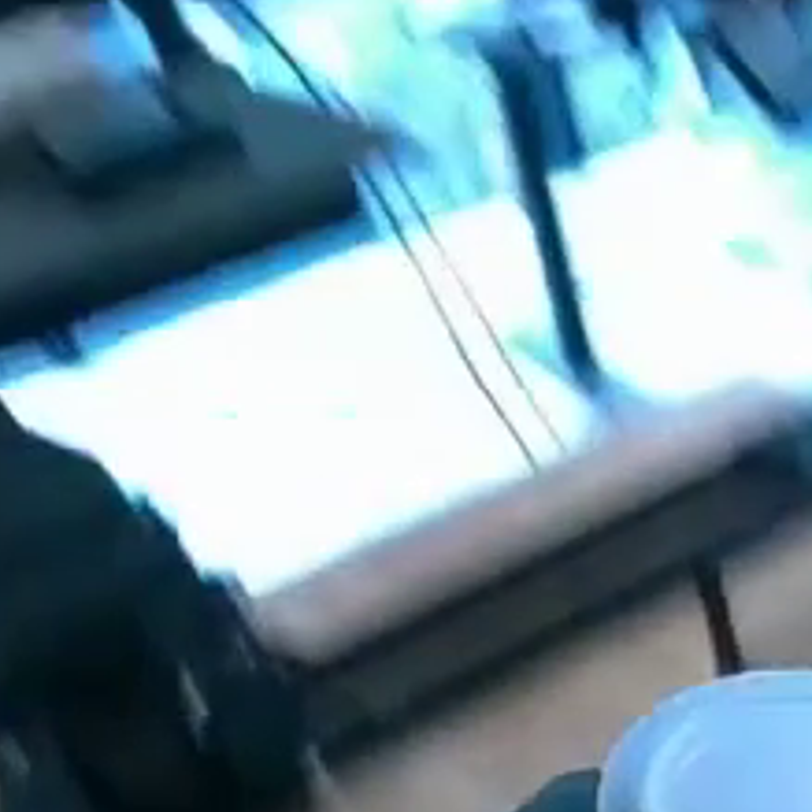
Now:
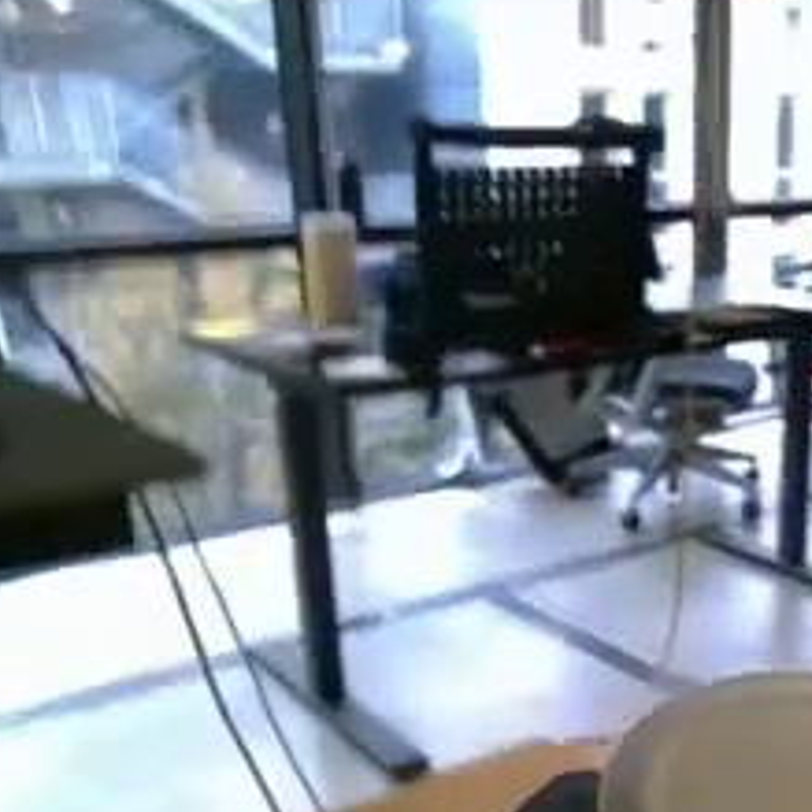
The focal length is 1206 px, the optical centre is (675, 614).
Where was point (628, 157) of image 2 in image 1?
out of view
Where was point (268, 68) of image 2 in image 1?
out of view
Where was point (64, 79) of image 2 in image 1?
out of view
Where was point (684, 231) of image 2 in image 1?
out of view
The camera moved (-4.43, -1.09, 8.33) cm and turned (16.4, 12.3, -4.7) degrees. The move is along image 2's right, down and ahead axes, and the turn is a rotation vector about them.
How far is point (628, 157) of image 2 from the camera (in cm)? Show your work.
Match in image 1: out of view, so can't triangulate
Estimated depth ≈ 233.5 cm
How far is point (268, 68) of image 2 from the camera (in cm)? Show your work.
Match in image 1: out of view, so can't triangulate
Estimated depth ≈ 334.6 cm
